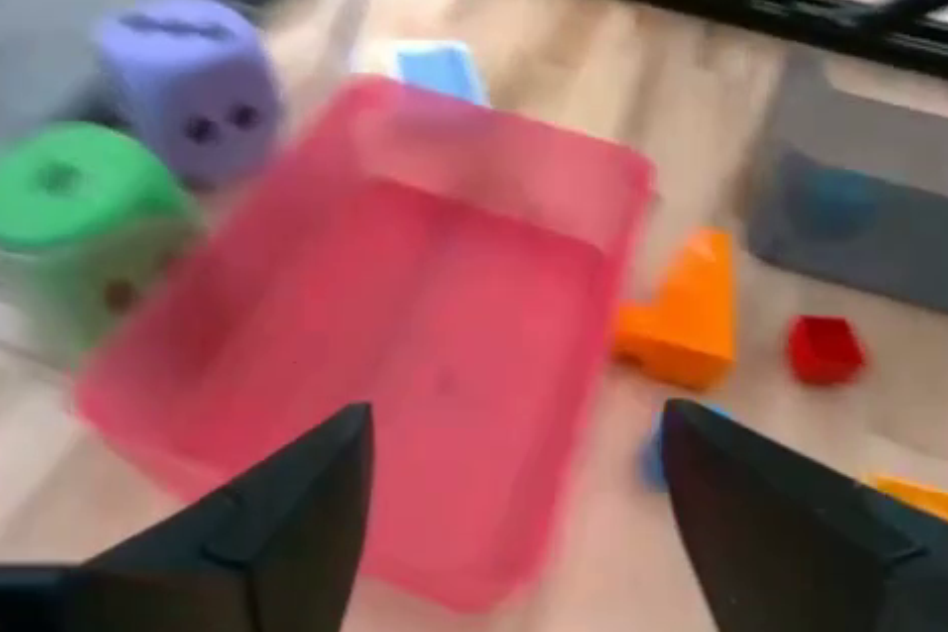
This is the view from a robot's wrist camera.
> left or right for the orange brick near [674, 334]
(1) left (2) right
(2)
> fingers to the purple die how far
(1) 33.9 cm (2) 62.6 cm (3) 18.3 cm
(1)
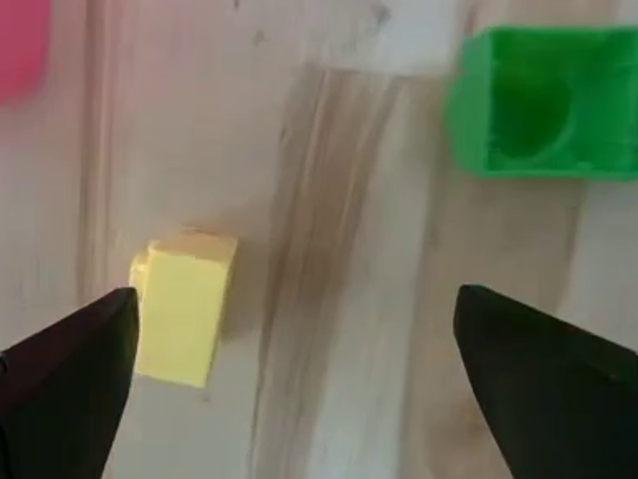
> left or right for the small yellow plastic brick
(1) right (2) left
(2)
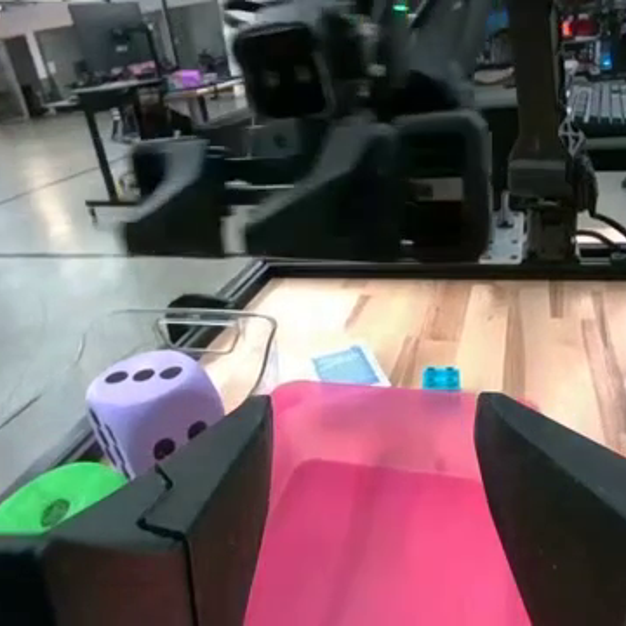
> left or right for the pink tray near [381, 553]
(1) right (2) left
(1)
